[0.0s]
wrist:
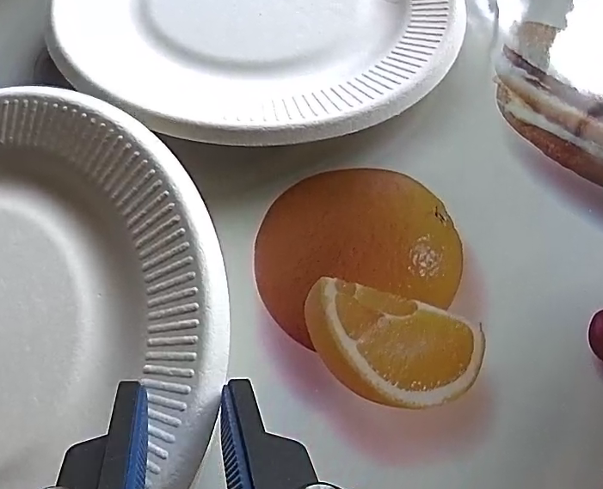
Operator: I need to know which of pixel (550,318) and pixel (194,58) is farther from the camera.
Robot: pixel (194,58)
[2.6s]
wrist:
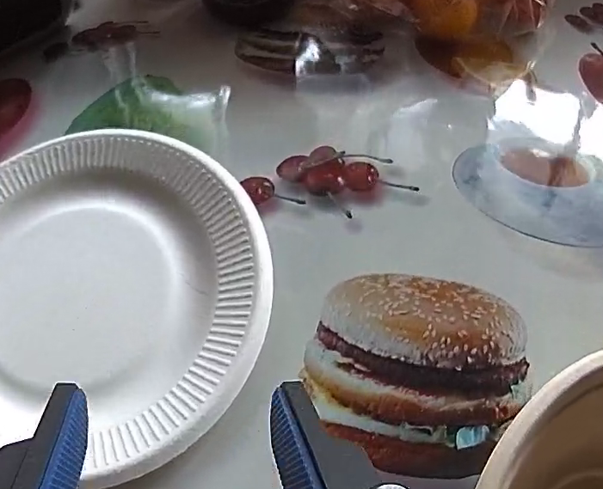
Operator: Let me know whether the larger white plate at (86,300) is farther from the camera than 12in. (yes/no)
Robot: no
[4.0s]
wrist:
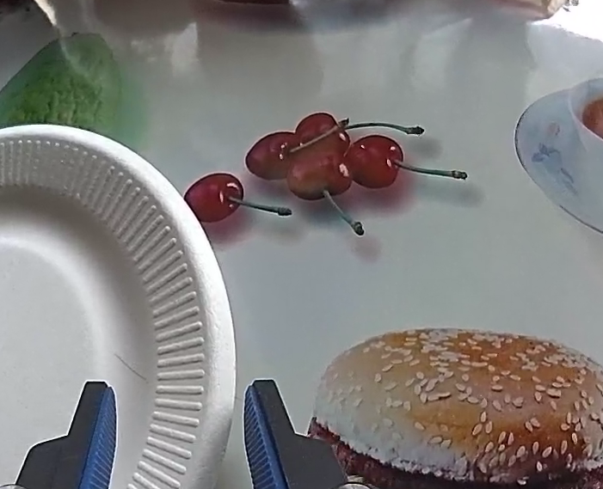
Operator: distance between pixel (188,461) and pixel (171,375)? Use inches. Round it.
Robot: 1in
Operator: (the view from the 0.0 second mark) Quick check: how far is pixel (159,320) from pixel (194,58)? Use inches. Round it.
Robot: 4in
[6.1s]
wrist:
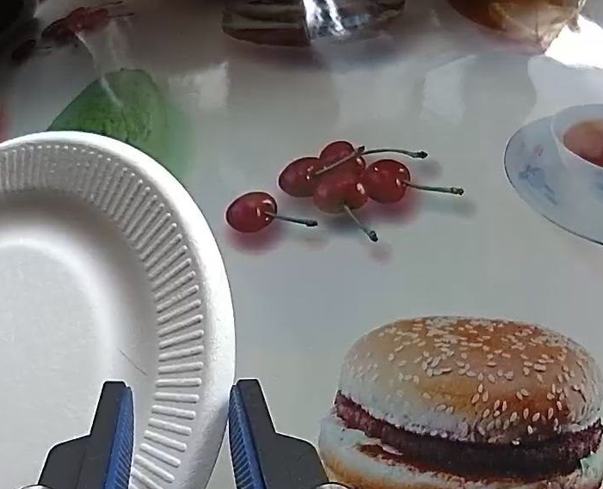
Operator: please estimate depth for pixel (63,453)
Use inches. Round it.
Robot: 3in
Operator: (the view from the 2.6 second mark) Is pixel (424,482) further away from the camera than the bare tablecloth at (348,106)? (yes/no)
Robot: no
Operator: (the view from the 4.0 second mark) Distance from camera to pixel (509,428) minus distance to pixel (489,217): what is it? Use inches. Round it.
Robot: -1in
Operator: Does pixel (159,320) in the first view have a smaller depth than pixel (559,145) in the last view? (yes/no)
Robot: yes
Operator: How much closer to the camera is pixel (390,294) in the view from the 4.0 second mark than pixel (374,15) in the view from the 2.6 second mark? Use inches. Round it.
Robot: 7in
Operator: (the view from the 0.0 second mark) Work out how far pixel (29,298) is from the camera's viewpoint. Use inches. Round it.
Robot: 6in
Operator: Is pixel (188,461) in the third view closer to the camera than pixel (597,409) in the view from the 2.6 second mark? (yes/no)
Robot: yes
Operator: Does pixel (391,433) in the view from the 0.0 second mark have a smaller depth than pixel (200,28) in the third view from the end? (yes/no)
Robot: yes
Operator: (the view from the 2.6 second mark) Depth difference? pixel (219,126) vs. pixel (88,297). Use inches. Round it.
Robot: 2in
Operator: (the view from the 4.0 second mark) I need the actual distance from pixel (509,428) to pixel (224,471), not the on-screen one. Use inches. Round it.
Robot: 3in
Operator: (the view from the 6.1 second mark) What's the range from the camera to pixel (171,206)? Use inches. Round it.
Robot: 6in
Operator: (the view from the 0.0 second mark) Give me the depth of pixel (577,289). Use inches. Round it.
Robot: 6in
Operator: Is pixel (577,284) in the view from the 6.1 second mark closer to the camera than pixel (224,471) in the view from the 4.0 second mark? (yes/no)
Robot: no
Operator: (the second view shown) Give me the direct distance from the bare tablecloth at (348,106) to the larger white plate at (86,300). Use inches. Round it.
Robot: 7in
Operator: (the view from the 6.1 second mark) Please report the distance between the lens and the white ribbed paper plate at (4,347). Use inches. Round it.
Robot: 6in
